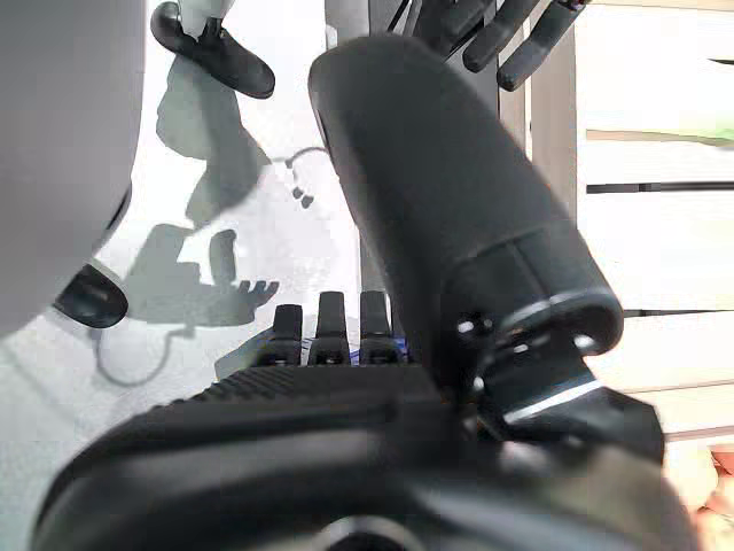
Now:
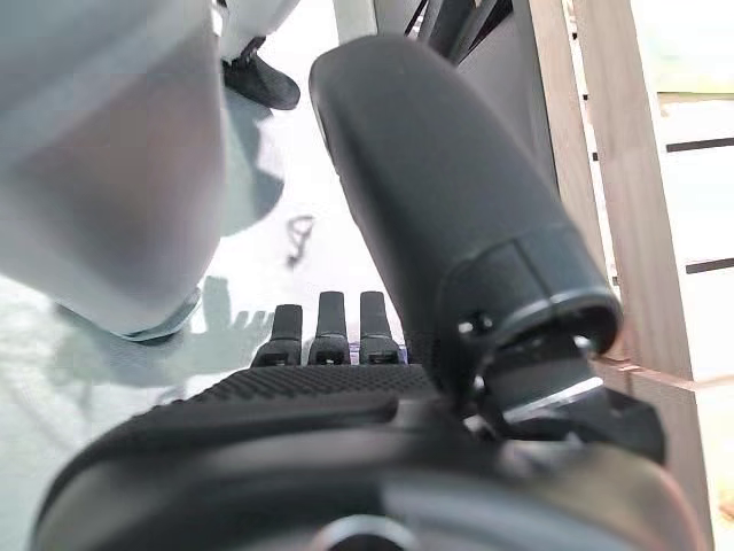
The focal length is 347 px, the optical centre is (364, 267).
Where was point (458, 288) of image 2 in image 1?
on the gripper
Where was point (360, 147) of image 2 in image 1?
on the gripper
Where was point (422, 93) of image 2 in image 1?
moved
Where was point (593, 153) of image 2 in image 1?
hidden
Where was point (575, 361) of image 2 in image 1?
on the gripper
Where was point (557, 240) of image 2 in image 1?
on the gripper
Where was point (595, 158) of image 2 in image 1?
hidden
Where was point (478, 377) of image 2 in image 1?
on the gripper
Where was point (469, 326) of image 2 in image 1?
on the gripper
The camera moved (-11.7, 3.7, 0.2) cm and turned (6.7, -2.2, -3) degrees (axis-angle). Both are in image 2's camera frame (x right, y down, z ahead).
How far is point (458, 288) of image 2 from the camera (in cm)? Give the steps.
Same point in image 1: it moves with the camera, so can't triangulate
Depth by eye ~ 5.7 cm
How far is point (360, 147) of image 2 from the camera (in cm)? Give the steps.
Same point in image 1: it moves with the camera, so can't triangulate
Depth by eye ~ 7.3 cm
